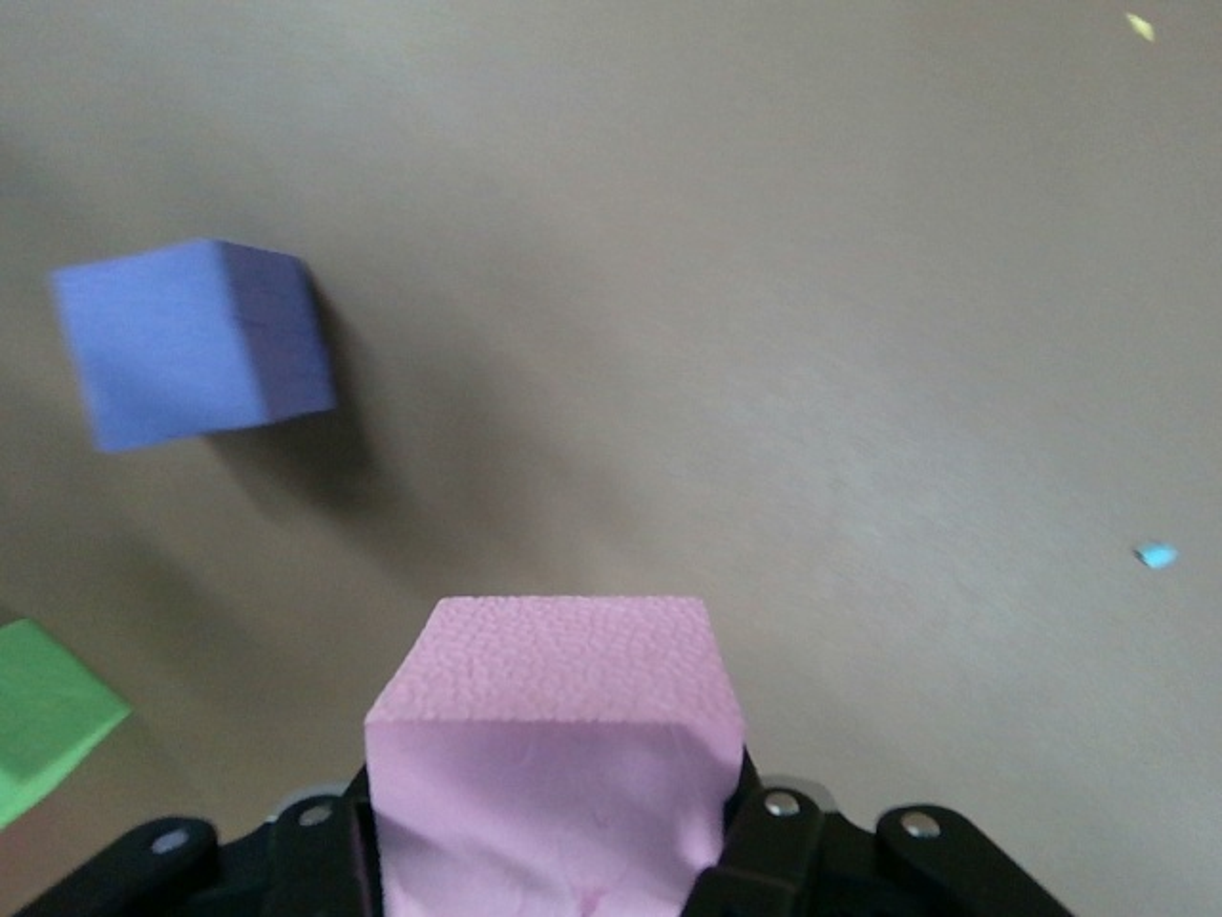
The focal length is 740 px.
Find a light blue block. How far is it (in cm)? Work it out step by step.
Pixel: (193, 335)
Edge pixels: (173, 246), (213, 431)
Size in the image = sqrt((213 - 173)^2 + (431 - 246)^2) = 189 px
Physical size: about 6.1 cm
Distance = focal length * physical size / size in the image = 740 * 6.1 / 189 = 23.9 cm
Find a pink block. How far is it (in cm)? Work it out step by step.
Pixel: (554, 740)
Edge pixels: (367, 757), (739, 757)
Size in the image = 739 - 367 = 372 px
Physical size: about 5.9 cm
Distance = focal length * physical size / size in the image = 740 * 5.9 / 372 = 11.7 cm
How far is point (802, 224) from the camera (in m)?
0.28
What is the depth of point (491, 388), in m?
0.30
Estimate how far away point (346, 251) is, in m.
0.29
